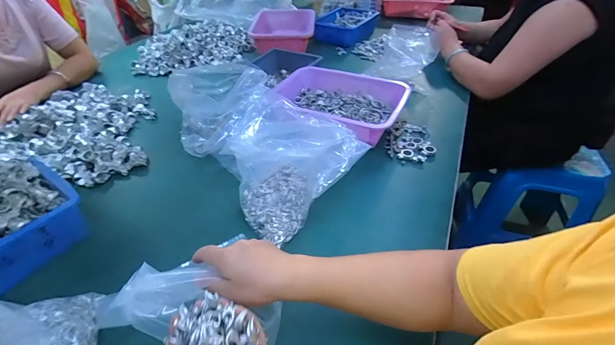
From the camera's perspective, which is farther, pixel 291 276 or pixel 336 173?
pixel 336 173

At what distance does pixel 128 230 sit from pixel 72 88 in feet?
2.078

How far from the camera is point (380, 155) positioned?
67.2 cm

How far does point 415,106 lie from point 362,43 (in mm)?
405

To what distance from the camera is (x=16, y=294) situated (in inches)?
18.06

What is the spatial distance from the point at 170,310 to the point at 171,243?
0.702 feet

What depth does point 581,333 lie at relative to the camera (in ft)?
0.593

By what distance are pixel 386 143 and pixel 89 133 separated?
68.1 centimetres

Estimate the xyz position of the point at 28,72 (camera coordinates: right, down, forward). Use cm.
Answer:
(-78.0, -28.1, 87.8)

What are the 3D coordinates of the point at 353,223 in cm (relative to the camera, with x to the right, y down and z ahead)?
(8.0, 9.0, 55.5)

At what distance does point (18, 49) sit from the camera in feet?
2.818

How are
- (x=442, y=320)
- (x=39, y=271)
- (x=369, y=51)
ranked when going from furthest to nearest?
1. (x=369, y=51)
2. (x=39, y=271)
3. (x=442, y=320)

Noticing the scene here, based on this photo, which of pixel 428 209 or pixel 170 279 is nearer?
pixel 170 279

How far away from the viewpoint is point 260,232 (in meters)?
0.530

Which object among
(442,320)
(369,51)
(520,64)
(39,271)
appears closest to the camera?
(442,320)

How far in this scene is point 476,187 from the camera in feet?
4.502

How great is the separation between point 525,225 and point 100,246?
1.502 meters

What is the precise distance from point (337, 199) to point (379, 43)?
704 mm

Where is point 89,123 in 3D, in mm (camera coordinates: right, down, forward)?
(-526, -119, 760)

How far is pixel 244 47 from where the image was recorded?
1178 mm

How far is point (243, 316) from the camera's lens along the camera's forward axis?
298 mm

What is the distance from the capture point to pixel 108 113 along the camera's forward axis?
0.803 meters

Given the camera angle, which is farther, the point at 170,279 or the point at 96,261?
the point at 96,261
